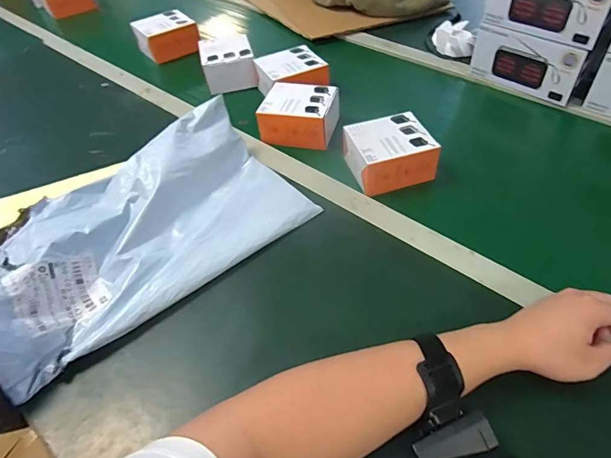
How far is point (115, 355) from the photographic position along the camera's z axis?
0.45m

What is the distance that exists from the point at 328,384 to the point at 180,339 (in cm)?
19.0

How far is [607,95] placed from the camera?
0.61 meters

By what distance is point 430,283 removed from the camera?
1.559 ft

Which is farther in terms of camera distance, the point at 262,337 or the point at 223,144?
the point at 223,144

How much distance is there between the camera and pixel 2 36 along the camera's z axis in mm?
1019

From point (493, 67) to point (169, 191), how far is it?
0.60 meters

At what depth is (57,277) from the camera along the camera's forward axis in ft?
1.53

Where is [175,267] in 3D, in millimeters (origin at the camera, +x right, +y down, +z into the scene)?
(-148, 43, 493)

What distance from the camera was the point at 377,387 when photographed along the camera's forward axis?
336mm

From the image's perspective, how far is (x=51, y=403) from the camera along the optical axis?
0.43 meters

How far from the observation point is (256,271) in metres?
0.49

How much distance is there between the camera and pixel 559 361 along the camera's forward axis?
0.35 m

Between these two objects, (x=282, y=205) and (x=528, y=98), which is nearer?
(x=282, y=205)

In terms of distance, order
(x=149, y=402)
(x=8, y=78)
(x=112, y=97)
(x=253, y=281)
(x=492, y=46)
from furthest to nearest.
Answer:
1. (x=8, y=78)
2. (x=112, y=97)
3. (x=492, y=46)
4. (x=253, y=281)
5. (x=149, y=402)

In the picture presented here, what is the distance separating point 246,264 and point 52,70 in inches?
27.36

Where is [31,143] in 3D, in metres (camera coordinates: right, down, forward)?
(-0.465, -0.149, 0.746)

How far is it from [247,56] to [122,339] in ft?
1.79

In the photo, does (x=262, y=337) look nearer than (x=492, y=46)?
Yes

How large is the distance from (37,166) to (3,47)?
49.1cm

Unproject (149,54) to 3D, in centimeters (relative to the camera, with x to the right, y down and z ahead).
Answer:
(-32.0, -36.5, 86.9)

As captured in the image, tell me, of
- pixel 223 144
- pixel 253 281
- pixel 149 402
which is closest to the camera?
pixel 149 402

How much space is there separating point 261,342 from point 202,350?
6.1 cm
